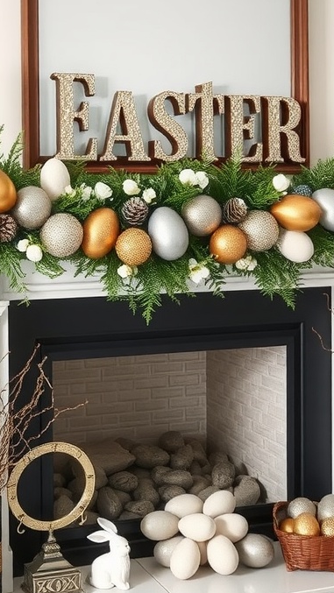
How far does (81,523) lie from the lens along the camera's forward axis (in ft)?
9.79

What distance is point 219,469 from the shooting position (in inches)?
142

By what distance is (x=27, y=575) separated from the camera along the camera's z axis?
2.93m

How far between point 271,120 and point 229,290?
2.01 feet

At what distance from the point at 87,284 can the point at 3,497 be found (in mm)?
704

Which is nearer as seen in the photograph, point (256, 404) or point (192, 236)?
point (192, 236)

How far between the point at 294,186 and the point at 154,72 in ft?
1.97

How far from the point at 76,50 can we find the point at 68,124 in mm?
255

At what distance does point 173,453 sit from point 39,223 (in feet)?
4.33

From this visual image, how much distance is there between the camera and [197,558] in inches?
119

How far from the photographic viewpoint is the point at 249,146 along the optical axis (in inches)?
130

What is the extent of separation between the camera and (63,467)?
11.7ft

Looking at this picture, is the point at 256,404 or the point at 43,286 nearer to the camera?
the point at 43,286

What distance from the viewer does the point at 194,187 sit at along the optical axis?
2868mm

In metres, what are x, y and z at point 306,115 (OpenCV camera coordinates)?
(0.49, -0.63, 3.33)

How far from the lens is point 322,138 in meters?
3.42

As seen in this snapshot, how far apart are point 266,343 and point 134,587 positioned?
0.92m

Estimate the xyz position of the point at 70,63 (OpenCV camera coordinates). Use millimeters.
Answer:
(-311, -752, 3068)

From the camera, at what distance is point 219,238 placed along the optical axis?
2.88 metres

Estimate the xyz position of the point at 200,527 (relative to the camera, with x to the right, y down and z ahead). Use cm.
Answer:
(11, 73, 307)
